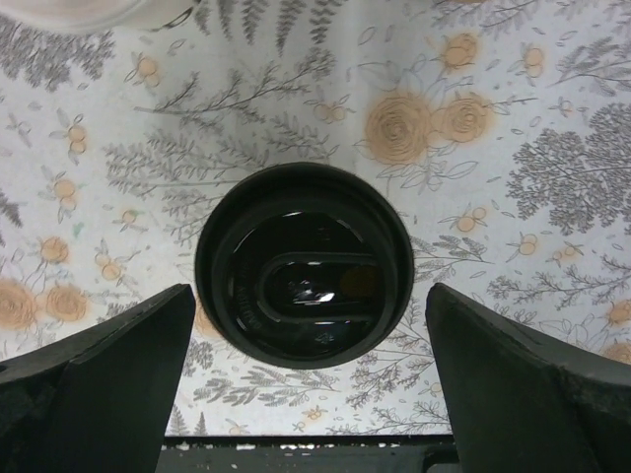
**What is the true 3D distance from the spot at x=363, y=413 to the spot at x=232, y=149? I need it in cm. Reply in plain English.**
The segment joining the spot at x=363, y=413 and the spot at x=232, y=149 has a length of 22.1 centimeters.

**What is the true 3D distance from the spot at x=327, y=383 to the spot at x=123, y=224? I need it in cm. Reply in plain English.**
The segment joining the spot at x=327, y=383 and the spot at x=123, y=224 has a length of 18.5 centimeters.

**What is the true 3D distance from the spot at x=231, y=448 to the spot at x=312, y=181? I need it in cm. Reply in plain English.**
The segment joining the spot at x=231, y=448 and the spot at x=312, y=181 has a length of 26.5 centimeters.

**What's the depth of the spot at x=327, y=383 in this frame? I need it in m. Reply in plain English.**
The distance from the camera to the spot at x=327, y=383 is 0.321 meters.

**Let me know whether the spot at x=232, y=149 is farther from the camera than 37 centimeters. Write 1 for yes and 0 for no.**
0

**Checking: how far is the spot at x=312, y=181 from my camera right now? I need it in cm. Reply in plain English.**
The distance between the lens and the spot at x=312, y=181 is 16.5 centimeters.

